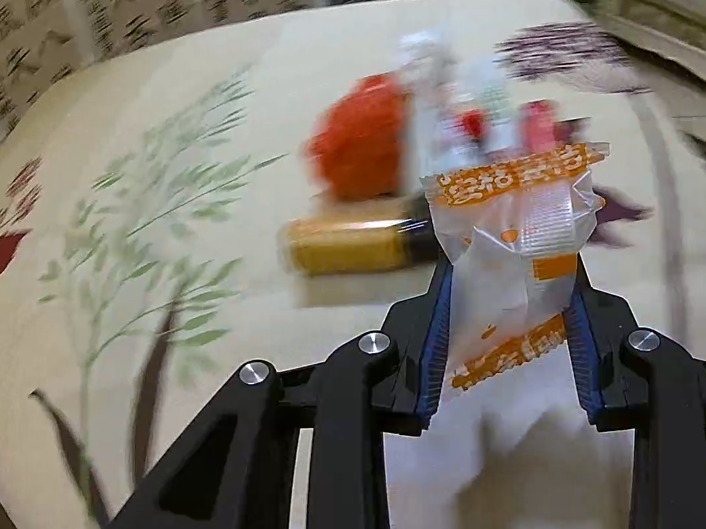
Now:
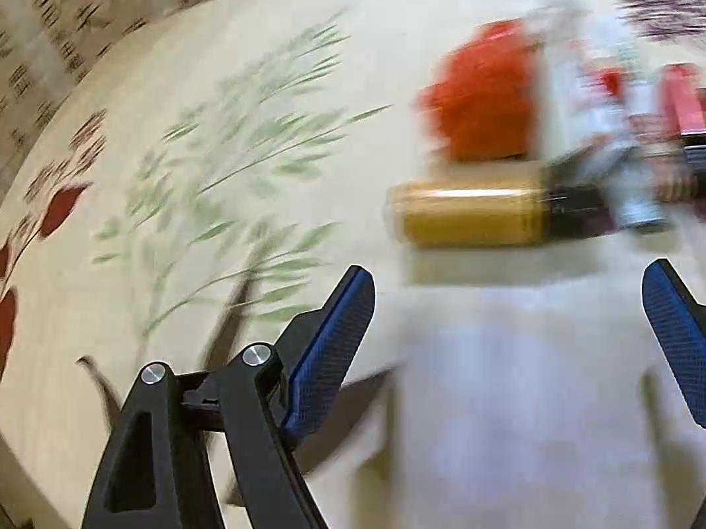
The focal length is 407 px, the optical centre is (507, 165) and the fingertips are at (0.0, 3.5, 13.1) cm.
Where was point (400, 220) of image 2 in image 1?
[292, 253]
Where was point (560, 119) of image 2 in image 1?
[423, 159]
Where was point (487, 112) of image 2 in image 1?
[362, 156]
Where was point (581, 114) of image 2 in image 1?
[442, 153]
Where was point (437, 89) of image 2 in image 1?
[319, 139]
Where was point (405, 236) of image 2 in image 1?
[296, 266]
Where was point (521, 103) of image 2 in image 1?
[392, 147]
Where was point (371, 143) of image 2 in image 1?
[268, 188]
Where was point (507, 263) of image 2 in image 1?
[382, 284]
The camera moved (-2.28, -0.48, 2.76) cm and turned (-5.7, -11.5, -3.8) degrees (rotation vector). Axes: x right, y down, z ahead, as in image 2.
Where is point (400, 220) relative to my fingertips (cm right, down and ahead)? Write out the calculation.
Same point in image 1: (292, 253)
Lens distortion: too large to triangulate
Estimated depth ≈ 14.4 cm
Right of the camera = (x - centre x) × depth / focal length = (400 - 507) × 14.4 / 407 = -3.8 cm
Down from the camera = (y - centre y) × depth / focal length = (220 - 165) × 14.4 / 407 = 1.9 cm
Offset = (right, down, depth) - fingertips = (-3.8, 1.9, 14.4) - (0.0, 3.5, 13.1) = (-3.8, -1.6, 1.3) cm
Is that point where the fingertips would close? no
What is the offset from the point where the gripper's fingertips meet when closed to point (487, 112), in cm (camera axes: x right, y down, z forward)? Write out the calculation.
Same point in image 1: (362, 156)
Lens distortion: too large to triangulate
Estimated depth ≈ 16.5 cm
Right of the camera = (x - centre x) × depth / focal length = (487 - 507) × 16.5 / 407 = -0.8 cm
Down from the camera = (y - centre y) × depth / focal length = (112 - 165) × 16.5 / 407 = -2.1 cm
Offset = (right, down, depth) - fingertips = (-0.8, -2.1, 16.5) - (0.0, 3.5, 13.1) = (-0.8, -5.6, 3.4) cm
Is that point where the fingertips would close? no
